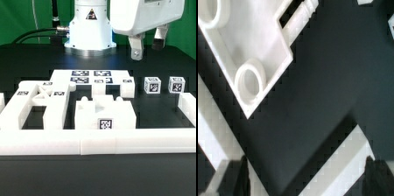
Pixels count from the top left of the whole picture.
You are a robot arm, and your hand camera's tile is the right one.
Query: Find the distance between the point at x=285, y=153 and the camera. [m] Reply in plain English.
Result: Seen from the camera, the point at x=285, y=153 lies at a depth of 0.217 m.
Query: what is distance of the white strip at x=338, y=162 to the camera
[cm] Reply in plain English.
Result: The distance from the camera to the white strip at x=338, y=162 is 20.3 cm.
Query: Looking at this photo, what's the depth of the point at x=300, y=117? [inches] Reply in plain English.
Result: The z-distance from the camera to the point at x=300, y=117 is 8.2 in.
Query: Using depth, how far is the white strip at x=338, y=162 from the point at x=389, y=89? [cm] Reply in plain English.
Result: The white strip at x=338, y=162 and the point at x=389, y=89 are 9.7 cm apart.
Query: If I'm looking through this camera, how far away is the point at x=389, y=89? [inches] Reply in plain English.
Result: The point at x=389, y=89 is at a depth of 8.1 in.
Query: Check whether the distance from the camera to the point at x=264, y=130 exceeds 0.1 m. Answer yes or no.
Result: yes
